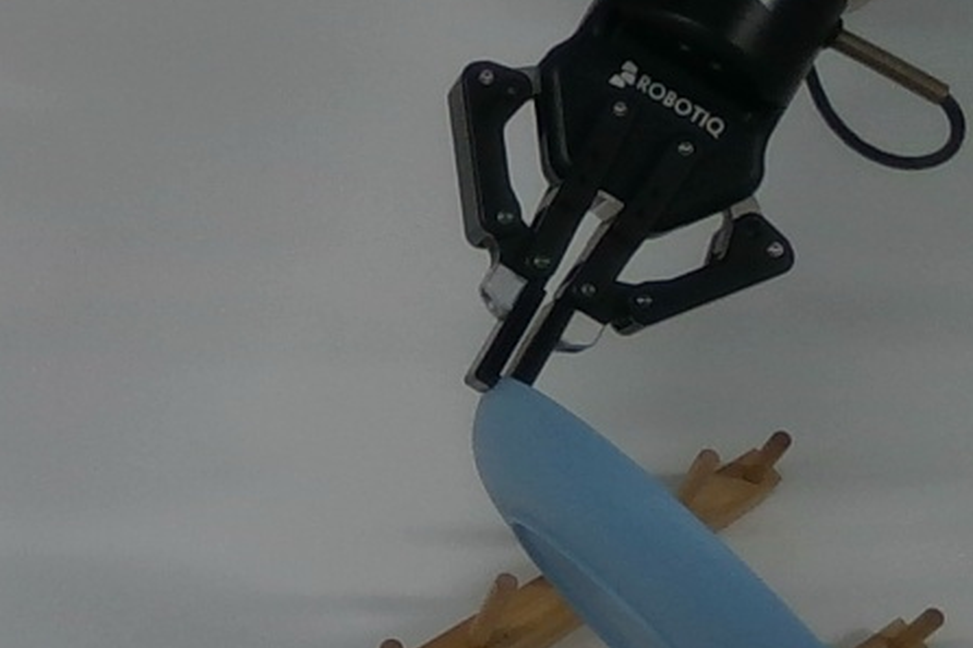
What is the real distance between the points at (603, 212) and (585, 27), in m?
0.06
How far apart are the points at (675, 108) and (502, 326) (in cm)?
9.5
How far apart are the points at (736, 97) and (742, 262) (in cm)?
5.6
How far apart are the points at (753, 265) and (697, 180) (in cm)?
3.4
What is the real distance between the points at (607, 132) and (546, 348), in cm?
7.4
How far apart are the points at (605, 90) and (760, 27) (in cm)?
5.3
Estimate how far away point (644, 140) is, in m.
0.65
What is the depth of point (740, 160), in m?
0.65
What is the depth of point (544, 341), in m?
0.64
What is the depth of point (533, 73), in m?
0.66
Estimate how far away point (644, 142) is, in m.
0.65
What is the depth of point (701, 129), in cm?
65.3
